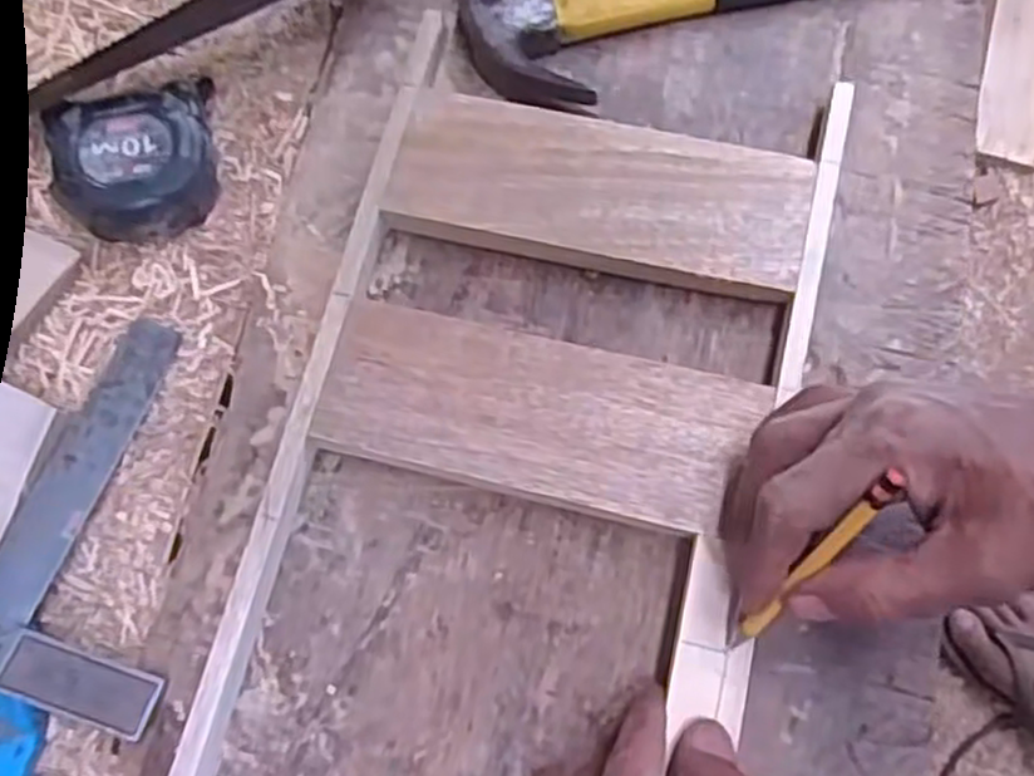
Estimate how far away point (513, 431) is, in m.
0.424
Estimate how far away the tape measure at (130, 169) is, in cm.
50.0
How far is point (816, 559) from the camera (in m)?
0.350
